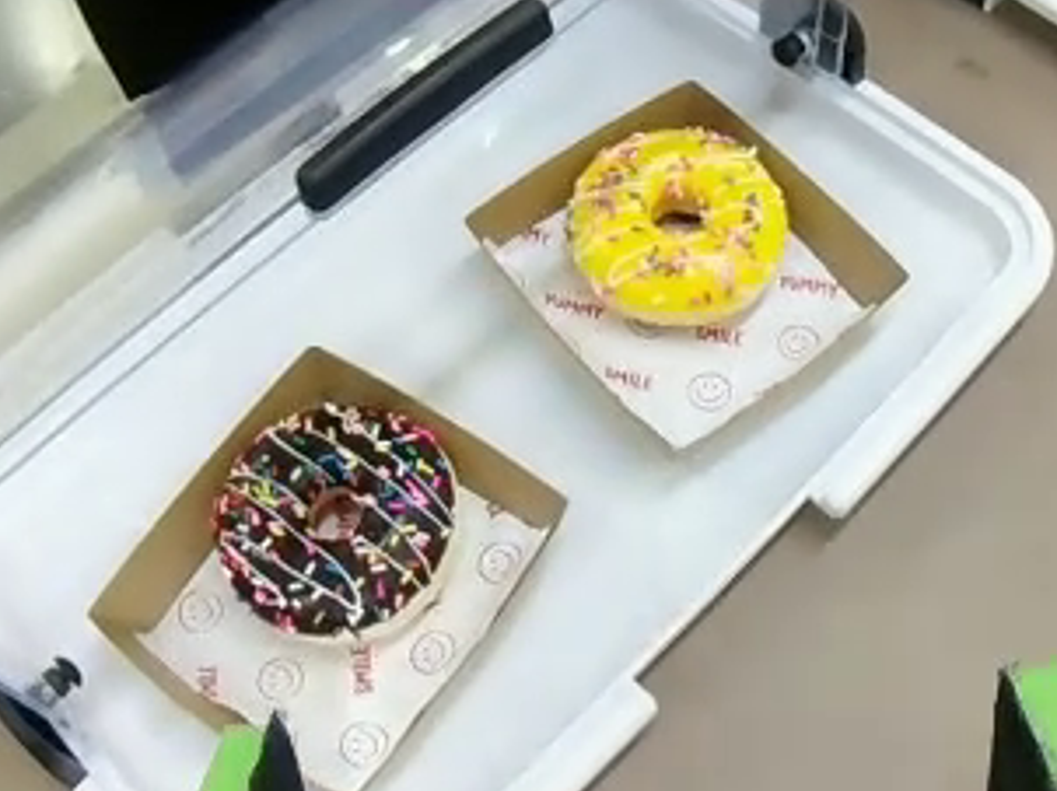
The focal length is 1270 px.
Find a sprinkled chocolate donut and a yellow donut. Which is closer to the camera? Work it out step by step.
Sprinkled chocolate donut: at (334, 512), depth ≈ 46.7 cm
Yellow donut: at (677, 211), depth ≈ 55.6 cm
Comparison: 46.7 < 55.6
Answer: sprinkled chocolate donut
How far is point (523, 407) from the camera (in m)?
0.52
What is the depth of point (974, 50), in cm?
62.0
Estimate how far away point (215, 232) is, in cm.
34.7
